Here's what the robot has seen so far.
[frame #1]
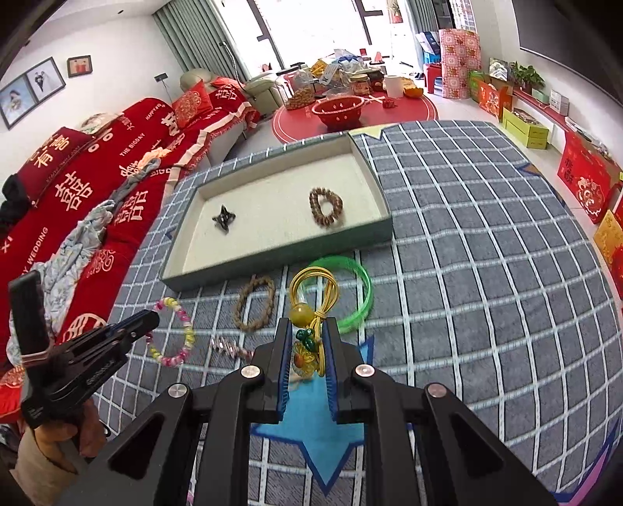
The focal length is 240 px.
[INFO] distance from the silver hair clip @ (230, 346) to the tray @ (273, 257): 103mm
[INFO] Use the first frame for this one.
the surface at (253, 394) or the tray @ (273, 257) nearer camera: the surface at (253, 394)
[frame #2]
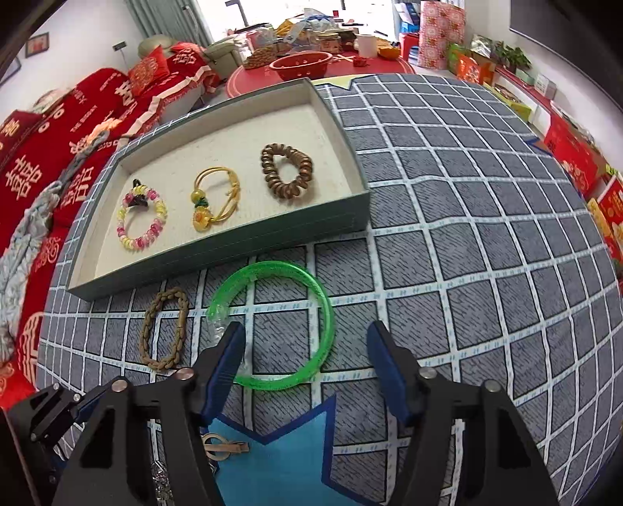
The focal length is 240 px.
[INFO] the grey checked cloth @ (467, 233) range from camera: 136mm
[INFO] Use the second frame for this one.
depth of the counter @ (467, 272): 126mm
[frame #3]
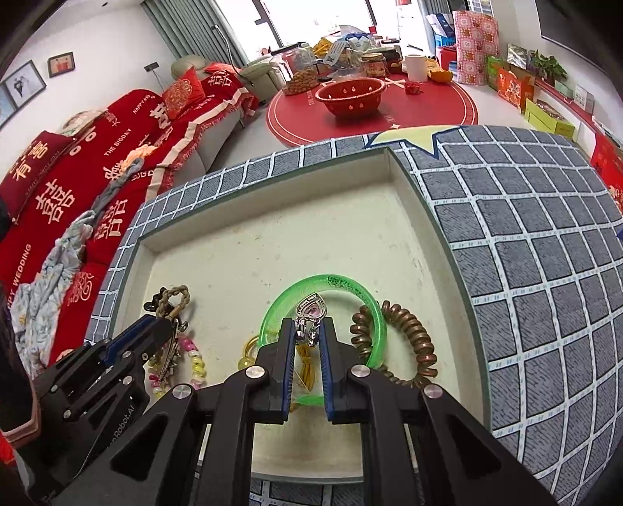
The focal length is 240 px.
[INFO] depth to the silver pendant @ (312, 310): 133mm
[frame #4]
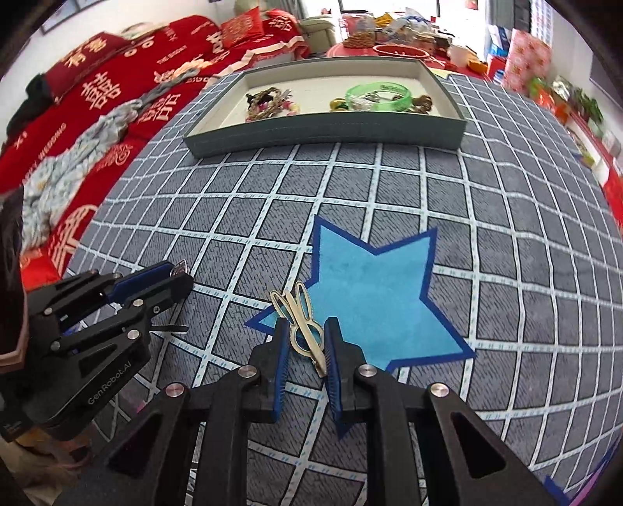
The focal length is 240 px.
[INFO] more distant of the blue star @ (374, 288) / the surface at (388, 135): the surface at (388, 135)
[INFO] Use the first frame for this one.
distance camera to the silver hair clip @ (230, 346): 223mm
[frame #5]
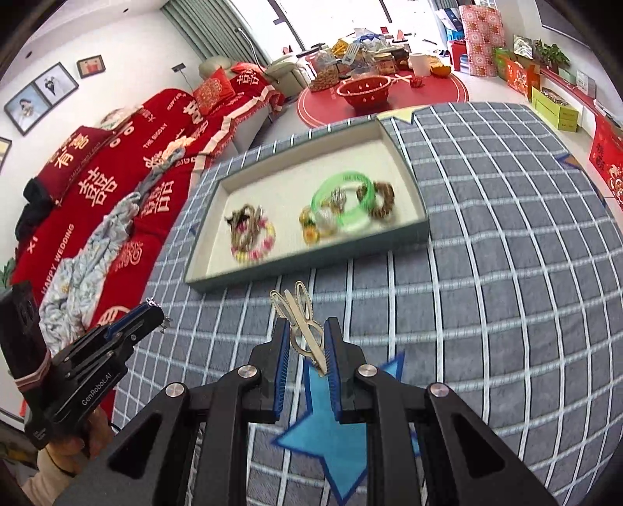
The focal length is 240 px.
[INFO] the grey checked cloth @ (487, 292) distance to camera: 157mm
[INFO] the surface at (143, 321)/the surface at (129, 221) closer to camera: the surface at (143, 321)
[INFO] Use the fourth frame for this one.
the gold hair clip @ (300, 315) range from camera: 136mm
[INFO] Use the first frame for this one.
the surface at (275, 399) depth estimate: 65mm
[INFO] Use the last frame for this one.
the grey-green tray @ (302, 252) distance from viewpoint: 219mm
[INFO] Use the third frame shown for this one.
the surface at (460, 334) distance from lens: 103mm
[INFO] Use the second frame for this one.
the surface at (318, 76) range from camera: 512mm
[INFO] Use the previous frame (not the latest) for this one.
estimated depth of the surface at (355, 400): 70mm
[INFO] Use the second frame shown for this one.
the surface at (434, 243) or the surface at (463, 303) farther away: the surface at (434, 243)
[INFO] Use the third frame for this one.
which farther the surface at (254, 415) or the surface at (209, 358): the surface at (209, 358)
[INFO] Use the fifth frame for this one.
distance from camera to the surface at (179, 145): 1199mm
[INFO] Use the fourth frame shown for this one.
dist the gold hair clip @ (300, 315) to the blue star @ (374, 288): 46mm
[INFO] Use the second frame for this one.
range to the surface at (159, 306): 155mm
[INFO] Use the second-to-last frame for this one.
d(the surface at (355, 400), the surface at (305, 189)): 156mm
